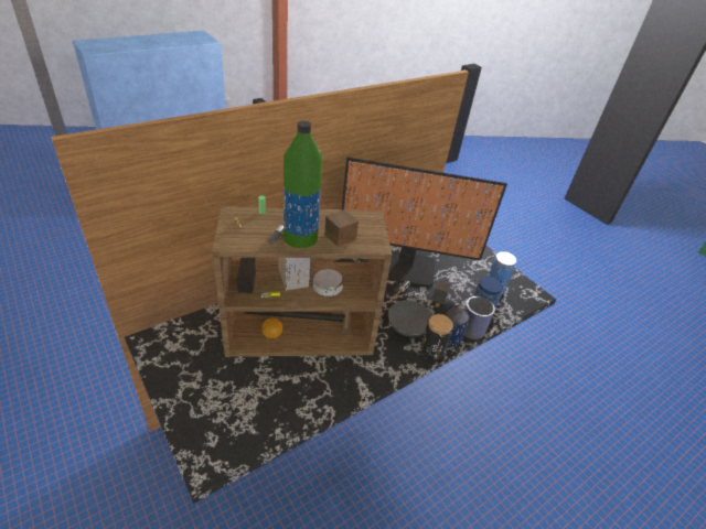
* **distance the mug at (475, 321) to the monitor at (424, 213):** 1.3 feet.
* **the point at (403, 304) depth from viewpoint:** 5.4 feet.
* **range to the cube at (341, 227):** 3.9 feet.
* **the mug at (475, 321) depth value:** 5.0 feet.
